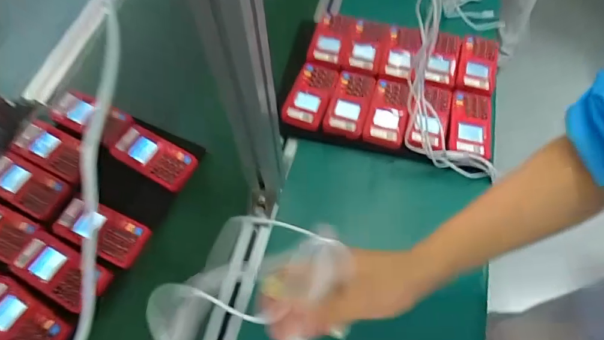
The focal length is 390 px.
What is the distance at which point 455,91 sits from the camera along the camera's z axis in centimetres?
63.1

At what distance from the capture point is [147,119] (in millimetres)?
648

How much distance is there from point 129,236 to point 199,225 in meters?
0.153

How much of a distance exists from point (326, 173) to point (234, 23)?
0.433 metres

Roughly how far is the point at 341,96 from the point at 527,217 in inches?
13.60

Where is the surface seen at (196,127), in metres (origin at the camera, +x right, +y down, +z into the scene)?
(-0.182, -0.074, 0.670)

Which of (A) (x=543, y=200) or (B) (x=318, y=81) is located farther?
(B) (x=318, y=81)

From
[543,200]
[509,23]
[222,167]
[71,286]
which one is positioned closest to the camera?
[543,200]

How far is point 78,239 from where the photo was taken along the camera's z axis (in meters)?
0.519

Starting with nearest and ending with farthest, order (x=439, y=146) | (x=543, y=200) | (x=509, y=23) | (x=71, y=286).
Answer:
1. (x=543, y=200)
2. (x=71, y=286)
3. (x=439, y=146)
4. (x=509, y=23)

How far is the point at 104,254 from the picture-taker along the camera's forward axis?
1.701ft

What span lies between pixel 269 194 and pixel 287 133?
0.373 feet

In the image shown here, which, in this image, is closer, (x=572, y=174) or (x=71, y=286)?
(x=572, y=174)

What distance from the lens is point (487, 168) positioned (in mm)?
585

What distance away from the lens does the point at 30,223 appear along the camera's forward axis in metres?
0.528

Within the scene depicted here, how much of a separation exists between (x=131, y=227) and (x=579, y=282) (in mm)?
875

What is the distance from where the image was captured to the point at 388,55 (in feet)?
2.235

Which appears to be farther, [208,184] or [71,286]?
[208,184]

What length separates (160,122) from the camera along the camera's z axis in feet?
2.147

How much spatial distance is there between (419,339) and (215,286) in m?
0.319

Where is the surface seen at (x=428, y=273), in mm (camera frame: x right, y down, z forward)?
(107, 87, 328)

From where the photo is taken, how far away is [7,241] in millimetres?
516

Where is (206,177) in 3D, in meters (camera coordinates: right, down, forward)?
(-0.157, 0.012, 0.637)
